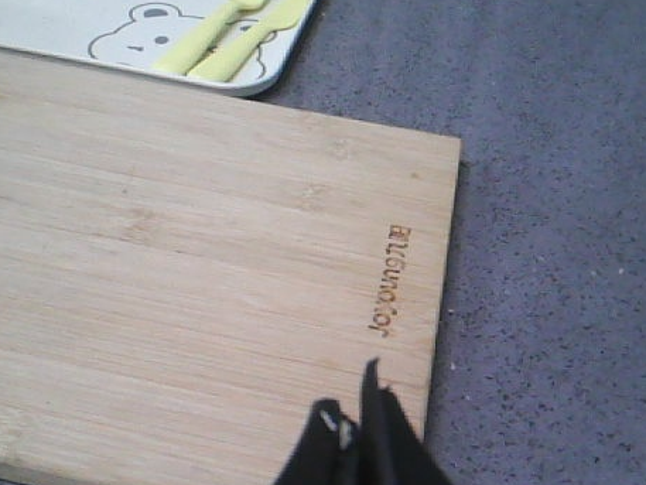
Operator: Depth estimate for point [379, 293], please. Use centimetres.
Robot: 30 cm
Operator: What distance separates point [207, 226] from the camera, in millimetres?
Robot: 327 mm
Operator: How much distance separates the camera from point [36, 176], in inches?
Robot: 14 in
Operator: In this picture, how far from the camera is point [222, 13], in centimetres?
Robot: 49 cm
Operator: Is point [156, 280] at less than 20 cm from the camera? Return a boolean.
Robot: false
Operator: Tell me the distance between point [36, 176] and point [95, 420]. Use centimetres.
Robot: 15 cm
